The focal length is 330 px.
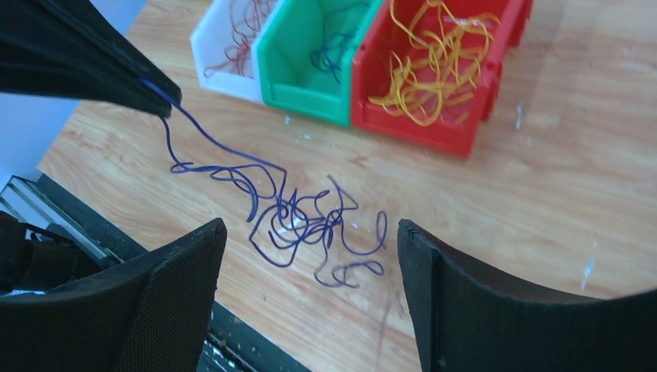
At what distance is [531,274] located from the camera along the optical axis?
0.262 meters

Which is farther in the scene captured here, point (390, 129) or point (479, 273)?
point (390, 129)

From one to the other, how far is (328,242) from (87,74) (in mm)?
251

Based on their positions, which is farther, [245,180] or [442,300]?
[245,180]

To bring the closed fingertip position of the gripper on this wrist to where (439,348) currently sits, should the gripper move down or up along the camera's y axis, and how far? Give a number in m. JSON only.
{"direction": "down", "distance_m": 0.027}

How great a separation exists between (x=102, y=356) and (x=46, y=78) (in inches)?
5.22

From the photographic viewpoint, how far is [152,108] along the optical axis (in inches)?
6.01

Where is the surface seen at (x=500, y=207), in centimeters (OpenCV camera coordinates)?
(15.2, 2.0, 28.9)

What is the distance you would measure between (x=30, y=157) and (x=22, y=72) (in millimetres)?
669

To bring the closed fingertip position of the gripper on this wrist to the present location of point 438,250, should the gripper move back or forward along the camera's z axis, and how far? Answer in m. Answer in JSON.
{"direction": "back", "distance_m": 0.046}

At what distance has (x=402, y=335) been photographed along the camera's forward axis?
283 millimetres

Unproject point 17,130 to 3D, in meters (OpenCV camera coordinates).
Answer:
(-0.569, -0.099, 0.609)

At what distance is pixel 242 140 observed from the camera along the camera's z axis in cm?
43.5

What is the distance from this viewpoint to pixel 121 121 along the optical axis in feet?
1.835

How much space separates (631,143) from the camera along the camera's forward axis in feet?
0.880

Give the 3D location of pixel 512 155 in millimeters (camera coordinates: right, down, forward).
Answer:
(170, -26, 300)

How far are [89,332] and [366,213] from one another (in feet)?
0.936

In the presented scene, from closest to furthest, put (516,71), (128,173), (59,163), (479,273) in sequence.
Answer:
(479,273) < (516,71) < (128,173) < (59,163)

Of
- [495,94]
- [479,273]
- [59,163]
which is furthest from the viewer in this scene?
[59,163]

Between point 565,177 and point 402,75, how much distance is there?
166mm

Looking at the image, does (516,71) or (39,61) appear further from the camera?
(516,71)

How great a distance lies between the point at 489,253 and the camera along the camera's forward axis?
279mm

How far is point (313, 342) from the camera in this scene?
309mm

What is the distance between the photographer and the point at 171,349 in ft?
0.312

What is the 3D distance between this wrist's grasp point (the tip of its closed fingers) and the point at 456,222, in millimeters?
194

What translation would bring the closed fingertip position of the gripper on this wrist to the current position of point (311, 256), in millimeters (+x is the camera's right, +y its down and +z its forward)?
(-9, 54, 191)

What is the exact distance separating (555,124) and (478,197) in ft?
0.311
